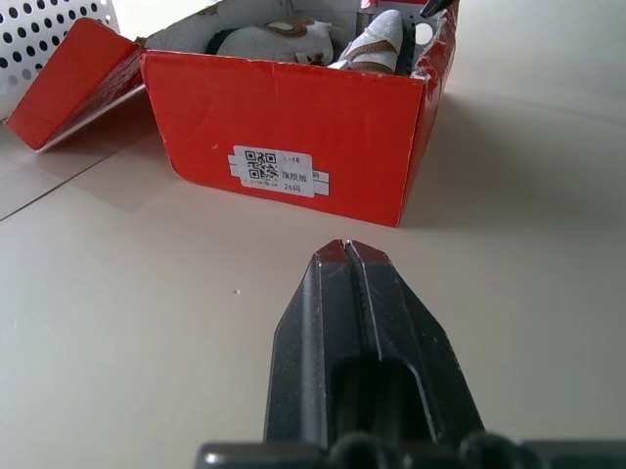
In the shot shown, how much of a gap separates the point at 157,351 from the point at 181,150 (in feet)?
0.397

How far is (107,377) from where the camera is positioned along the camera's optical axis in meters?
0.149

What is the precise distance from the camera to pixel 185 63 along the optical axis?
18.8cm

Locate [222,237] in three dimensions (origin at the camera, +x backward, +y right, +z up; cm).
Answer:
(-20.6, -4.8, -0.1)

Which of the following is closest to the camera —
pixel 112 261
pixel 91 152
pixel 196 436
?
pixel 196 436

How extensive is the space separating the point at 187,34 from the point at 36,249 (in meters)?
0.146

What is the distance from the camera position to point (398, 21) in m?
0.264

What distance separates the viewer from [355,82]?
16.7 cm

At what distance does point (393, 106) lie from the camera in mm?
168

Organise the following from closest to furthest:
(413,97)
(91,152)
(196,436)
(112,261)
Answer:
(196,436) → (413,97) → (112,261) → (91,152)

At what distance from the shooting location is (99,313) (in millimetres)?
171

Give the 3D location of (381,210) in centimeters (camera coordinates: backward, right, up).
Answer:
(-20.6, 3.7, 1.4)

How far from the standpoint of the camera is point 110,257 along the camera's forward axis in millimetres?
195

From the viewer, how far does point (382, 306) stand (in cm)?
6.7

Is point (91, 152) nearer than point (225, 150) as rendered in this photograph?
No

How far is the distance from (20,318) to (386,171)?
0.180 m

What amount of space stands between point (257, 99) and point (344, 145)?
0.048 m

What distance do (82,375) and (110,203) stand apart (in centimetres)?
11.2

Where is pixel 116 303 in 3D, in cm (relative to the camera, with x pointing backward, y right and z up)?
(-17.5, -8.9, -3.1)

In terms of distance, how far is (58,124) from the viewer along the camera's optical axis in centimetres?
24.6

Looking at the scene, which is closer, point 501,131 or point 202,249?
point 202,249

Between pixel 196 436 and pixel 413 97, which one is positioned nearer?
pixel 196 436
